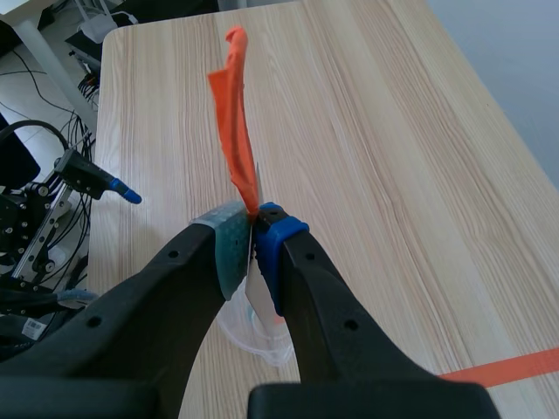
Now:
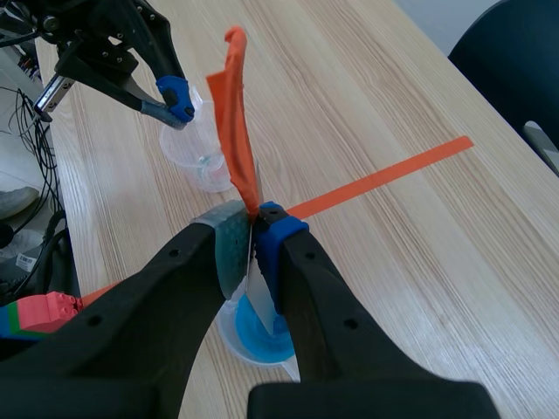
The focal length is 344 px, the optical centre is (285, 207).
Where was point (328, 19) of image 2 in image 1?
[431, 133]
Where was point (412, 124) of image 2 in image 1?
[525, 304]
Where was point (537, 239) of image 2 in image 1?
out of view
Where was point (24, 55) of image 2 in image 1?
[89, 73]
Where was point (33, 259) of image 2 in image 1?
[42, 325]
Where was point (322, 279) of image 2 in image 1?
on the gripper
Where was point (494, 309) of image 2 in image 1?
out of view
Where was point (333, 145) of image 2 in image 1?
[420, 312]
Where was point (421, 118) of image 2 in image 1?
[538, 297]
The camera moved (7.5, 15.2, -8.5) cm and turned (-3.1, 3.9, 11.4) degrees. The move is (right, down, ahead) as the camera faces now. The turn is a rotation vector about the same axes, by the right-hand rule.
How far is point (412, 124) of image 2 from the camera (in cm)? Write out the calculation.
Match in image 1: (525, 304)
Lens distortion: small
Corrected for the turn = (525, 304) rotated by (3.1, -3.9, -11.4) degrees = (501, 236)
Shift in y = 236 − 124 = 112 px
Pixels from centre = 236 − 207 = 29 px
Depth = (focal length × move down − pixels from centre × move ahead) ÷ shift = (344 × 15.2 − 29 × (-8.5)) ÷ 112 = (5228.8 − (-246.5)) ÷ 112 = 5475.3 ÷ 112 = 48.9 cm
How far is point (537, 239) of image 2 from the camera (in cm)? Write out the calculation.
Match in image 1: out of view, so can't triangulate
Depth ≈ 40.2 cm
